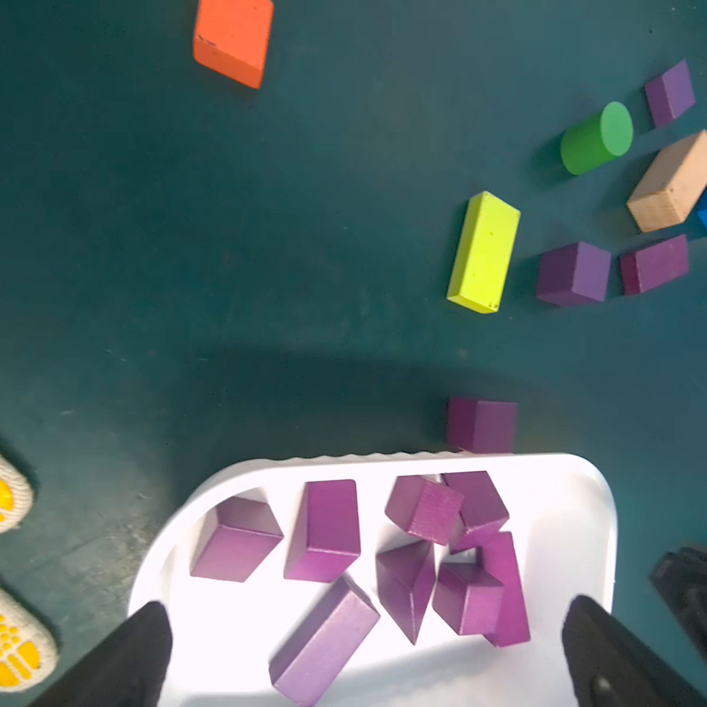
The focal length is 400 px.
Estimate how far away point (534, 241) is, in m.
0.267
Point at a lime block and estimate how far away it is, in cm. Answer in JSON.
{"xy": [483, 252], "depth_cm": 23.3}
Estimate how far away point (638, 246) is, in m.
0.306
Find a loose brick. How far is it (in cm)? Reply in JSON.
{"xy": [481, 425], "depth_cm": 22.7}
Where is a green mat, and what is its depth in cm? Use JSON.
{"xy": [114, 244], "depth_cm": 17.6}
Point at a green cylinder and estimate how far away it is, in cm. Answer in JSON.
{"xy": [597, 138], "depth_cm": 24.4}
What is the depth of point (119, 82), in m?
0.172
